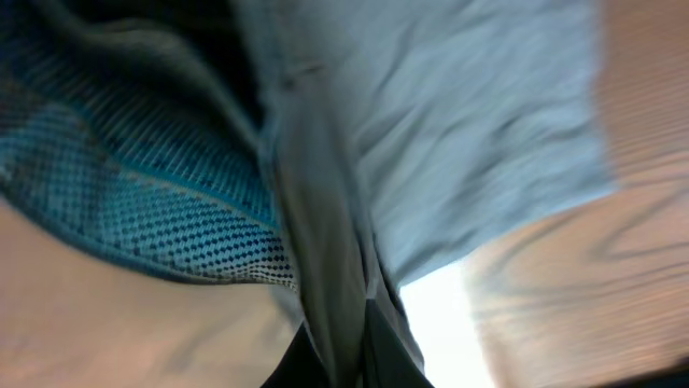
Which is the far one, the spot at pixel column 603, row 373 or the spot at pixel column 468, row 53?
The spot at pixel column 603, row 373

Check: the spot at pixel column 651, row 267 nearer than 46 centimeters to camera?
Yes

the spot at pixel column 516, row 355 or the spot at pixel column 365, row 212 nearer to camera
The spot at pixel column 365, row 212

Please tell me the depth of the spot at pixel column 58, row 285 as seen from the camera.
Approx. 29.7 centimeters

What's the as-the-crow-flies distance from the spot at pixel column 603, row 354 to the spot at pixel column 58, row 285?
Approx. 50.7 centimeters

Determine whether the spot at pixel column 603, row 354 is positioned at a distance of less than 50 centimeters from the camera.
Yes

